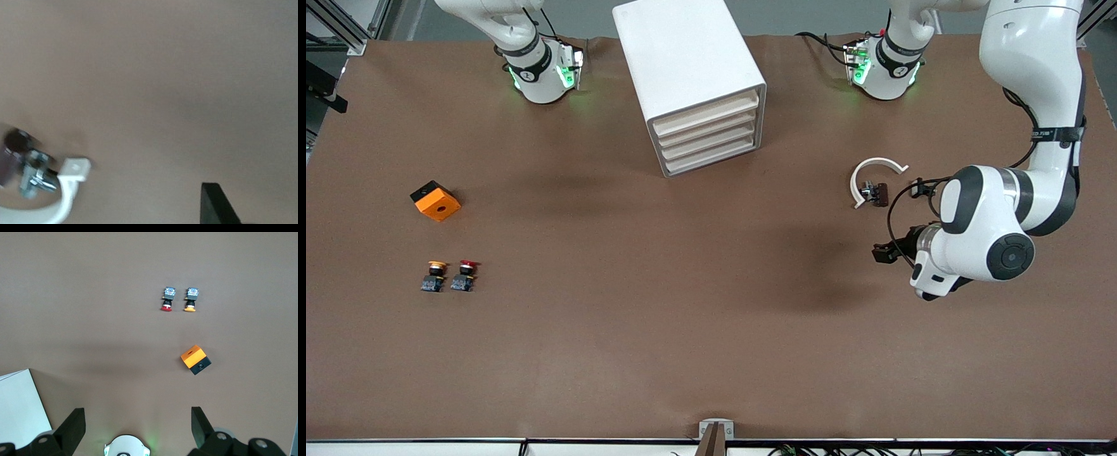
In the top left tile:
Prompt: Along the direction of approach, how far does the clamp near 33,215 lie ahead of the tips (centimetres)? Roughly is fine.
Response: Approximately 23 centimetres

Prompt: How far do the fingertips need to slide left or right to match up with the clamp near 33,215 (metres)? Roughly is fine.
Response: Left by 0.09 metres

